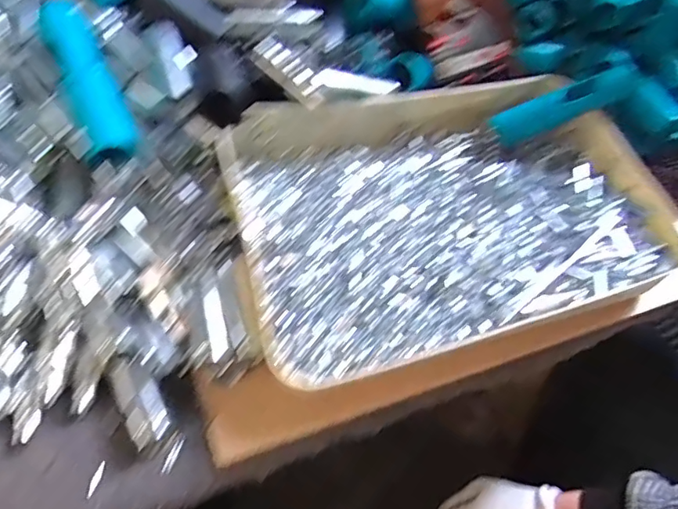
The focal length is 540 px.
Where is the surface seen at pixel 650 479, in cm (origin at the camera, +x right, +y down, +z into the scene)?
(26.1, 18.9, 44.7)

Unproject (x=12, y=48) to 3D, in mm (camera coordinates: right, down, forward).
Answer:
(-238, -151, 402)

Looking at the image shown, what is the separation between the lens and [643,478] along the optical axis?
451mm

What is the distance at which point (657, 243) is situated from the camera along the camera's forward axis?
0.421 metres

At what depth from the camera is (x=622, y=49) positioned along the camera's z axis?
0.518 m

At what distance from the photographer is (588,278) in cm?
39.3

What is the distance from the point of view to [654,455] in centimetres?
67.5

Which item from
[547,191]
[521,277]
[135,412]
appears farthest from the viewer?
[547,191]

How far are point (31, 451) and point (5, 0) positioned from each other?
0.313 meters

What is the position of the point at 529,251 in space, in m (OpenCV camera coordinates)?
(0.143, -0.002, 0.403)

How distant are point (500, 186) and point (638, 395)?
37.2 cm

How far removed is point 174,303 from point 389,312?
0.477ft

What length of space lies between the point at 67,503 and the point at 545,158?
0.445 meters

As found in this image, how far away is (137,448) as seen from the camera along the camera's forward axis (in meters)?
0.335

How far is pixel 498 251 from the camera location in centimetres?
39.7

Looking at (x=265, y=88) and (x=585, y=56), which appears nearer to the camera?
(x=265, y=88)

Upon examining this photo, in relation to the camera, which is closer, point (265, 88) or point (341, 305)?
point (341, 305)

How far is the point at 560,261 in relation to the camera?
1.311 feet

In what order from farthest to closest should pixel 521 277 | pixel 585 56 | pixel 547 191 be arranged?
pixel 585 56, pixel 547 191, pixel 521 277

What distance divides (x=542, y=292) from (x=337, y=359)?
155 mm

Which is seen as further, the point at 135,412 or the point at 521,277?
the point at 521,277

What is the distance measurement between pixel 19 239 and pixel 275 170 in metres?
0.185

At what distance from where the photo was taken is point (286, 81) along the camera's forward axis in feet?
1.416
